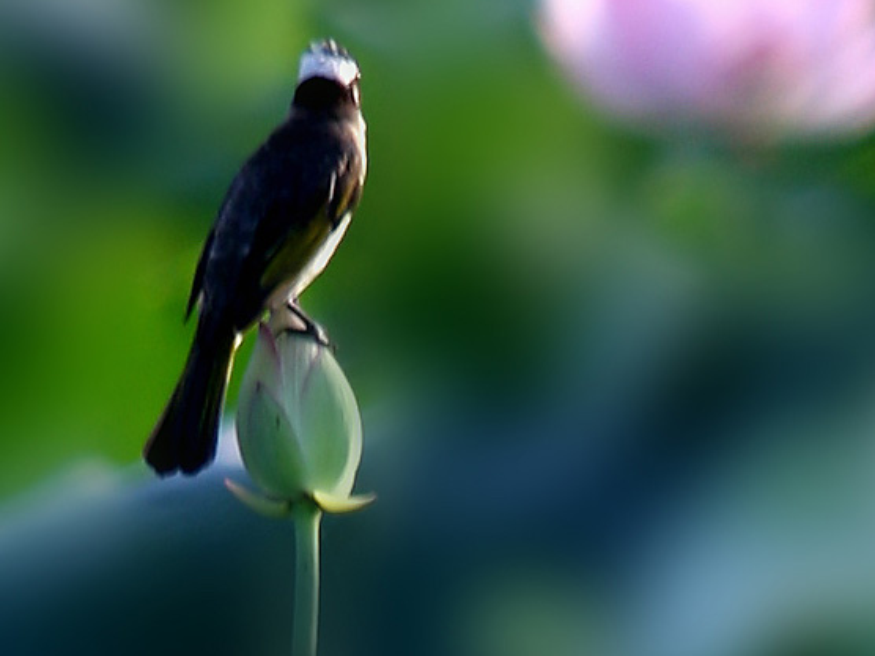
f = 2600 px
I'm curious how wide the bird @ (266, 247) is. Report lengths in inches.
2.0
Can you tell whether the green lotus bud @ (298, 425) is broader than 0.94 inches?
yes
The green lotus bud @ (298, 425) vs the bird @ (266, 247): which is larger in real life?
bird
